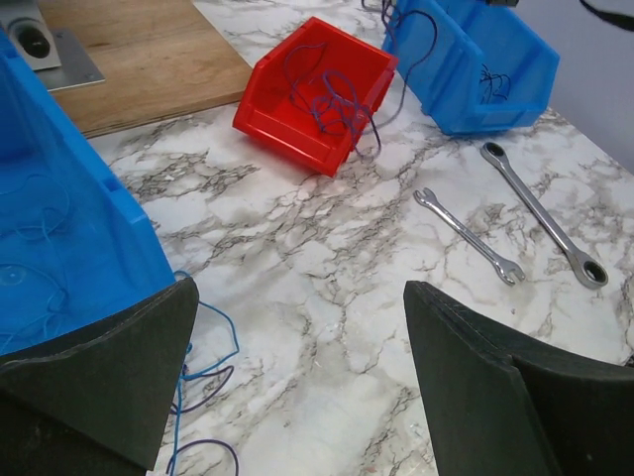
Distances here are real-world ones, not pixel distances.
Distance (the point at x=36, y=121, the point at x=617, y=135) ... 77.7 centimeters
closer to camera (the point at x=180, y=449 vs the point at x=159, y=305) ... the point at x=159, y=305
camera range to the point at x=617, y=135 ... 62.4 centimeters
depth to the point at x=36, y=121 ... 27.7 centimeters
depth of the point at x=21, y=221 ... 30.9 centimeters
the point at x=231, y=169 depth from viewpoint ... 40.1 centimeters
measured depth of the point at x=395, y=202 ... 43.6 centimeters
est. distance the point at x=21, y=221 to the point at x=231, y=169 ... 18.5 centimeters
